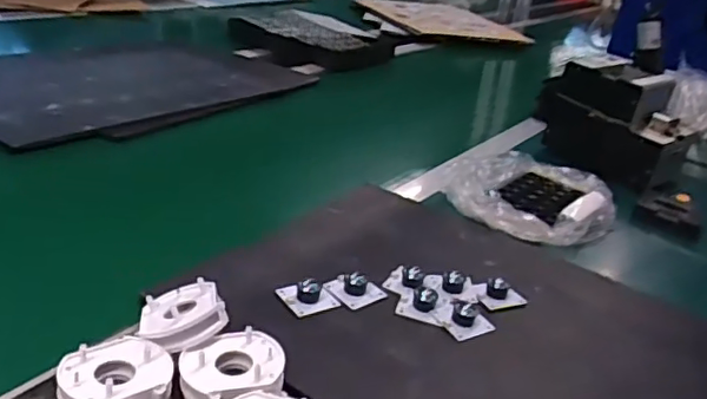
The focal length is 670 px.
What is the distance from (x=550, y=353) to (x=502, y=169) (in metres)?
0.376

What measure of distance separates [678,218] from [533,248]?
0.852ft

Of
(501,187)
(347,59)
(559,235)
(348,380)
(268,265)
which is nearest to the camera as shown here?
(348,380)

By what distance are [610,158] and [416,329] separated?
1.902ft

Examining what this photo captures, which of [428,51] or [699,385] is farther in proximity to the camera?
[428,51]

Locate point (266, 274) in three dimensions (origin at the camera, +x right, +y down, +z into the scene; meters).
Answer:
(-0.080, 0.069, 0.617)

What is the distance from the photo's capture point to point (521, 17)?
7.901 ft

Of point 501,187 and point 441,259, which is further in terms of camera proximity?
point 501,187

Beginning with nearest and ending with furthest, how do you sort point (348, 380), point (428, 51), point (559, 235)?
1. point (348, 380)
2. point (559, 235)
3. point (428, 51)

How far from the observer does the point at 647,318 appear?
64.1 cm

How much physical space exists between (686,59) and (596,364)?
984 mm

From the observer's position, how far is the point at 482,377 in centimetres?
53.6

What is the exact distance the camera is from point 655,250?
80.1 centimetres

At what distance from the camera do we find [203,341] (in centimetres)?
47.6

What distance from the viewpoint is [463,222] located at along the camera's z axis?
80.2 cm

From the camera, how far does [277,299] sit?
1.899 ft

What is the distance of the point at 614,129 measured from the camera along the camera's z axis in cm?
100.3

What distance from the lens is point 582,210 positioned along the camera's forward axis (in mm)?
827

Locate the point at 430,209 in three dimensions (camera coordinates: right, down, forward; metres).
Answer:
(0.094, 0.012, 0.813)

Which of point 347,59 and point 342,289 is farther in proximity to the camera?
point 347,59

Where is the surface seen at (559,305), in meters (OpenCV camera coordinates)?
(0.200, 0.102, 0.647)

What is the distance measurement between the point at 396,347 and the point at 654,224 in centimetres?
51.5

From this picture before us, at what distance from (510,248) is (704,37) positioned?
90.5cm
